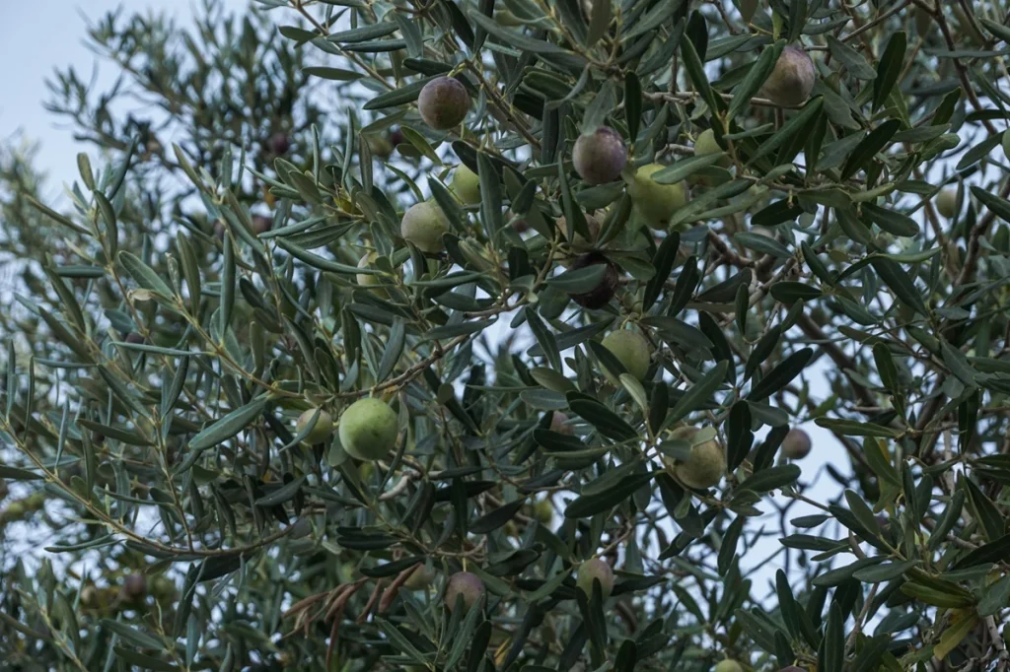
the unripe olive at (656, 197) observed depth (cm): 56.6
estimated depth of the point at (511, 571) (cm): 72.7
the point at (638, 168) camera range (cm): 57.0
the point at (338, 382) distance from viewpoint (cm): 62.7
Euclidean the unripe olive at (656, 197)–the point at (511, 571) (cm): 23.3
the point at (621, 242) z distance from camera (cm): 57.7
